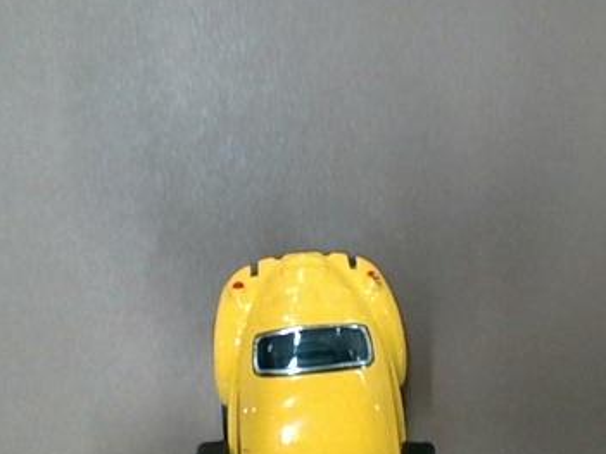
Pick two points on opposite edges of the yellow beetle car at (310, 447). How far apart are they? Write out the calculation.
True size ≈ 3.7 cm
Edge pixels: (230, 449), (401, 445)
Size in the image = √((401 - 230)² + (449 - 445)²) = 171 px
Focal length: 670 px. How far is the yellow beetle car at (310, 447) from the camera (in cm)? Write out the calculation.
Distance = focal length × true size / size in the image = 670 × 3.7 / 171 = 14.5 cm
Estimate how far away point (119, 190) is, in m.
0.177
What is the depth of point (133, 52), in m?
0.177
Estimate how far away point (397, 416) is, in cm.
15.3
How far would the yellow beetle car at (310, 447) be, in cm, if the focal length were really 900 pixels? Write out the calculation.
Distance = focal length × true size / size in the image = 900 × 3.7 / 171 = 19.5 cm
